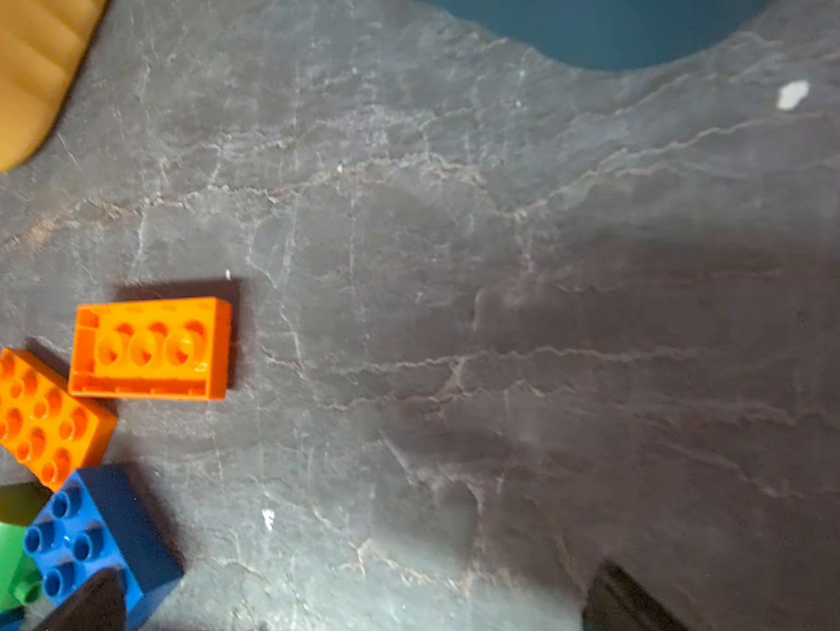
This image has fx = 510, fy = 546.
1. When a scanner sweeps this picture from top to bottom, does it reach the blue brick at column 94, row 530 later than the orange lego at column 54, row 430?
A) yes
B) no
A
2. Which vertical edge of the frame is the closest one to the blue brick at column 94, row 530, left or right?
A) left
B) right
A
3. If the two vertical halves of the frame changed places, would the orange lego at column 54, row 430 be found to the left of the centre line?
A) no
B) yes
A
4. Which image direction, right or left, takes a centred tool away from the orange lego at column 54, row 430?
A) left
B) right
B
5. If the photo were flipped upside down, which of the orange lego at column 54, row 430 or the blue brick at column 94, row 530 would end up nearer the bottom edge?
A) the blue brick
B) the orange lego
B
6. If the image were rotated by four quarter turns, would the blue brick at column 94, row 530 sit on the right or left?
A) right
B) left
B
